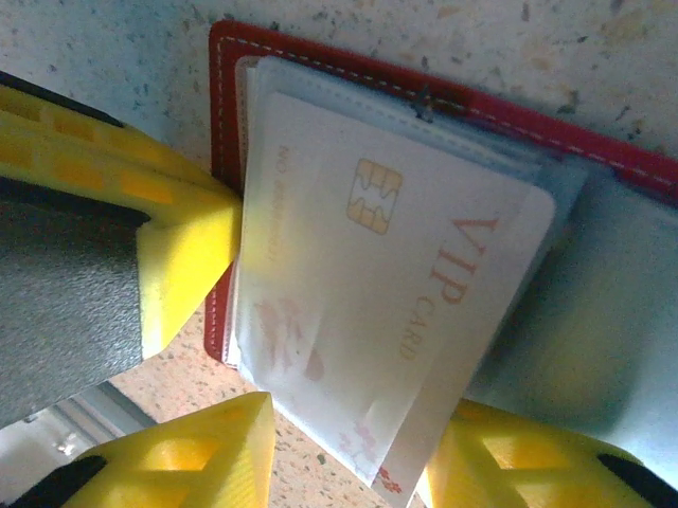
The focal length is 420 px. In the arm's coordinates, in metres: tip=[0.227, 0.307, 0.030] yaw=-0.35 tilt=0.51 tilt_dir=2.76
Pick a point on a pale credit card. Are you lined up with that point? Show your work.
Pale credit card: at (392, 286)
Spot straight below the gripper: (348, 410)
Error right in the image ≈ 0.009 m
Error up in the image ≈ 0.035 m
Image right, in the arm's axes = (cos(yaw), sin(yaw)) = (cos(-0.35), sin(-0.35)) = (0.939, -0.343)
Image up, in the arm's axes = (-sin(yaw), cos(yaw)) = (0.343, 0.939)
Move = error right · image right + error up · image up = 0.009 · (0.939, -0.343) + 0.035 · (0.343, 0.939) = (0.020, 0.030) m
Goal = tip + move = (0.227, 0.307) + (0.020, 0.030) = (0.247, 0.337) m
Distance to move = √(0.020² + 0.030²) = 0.036 m
Lined up (within 0.02 m)? 0.036 ≥ 0.02, so no
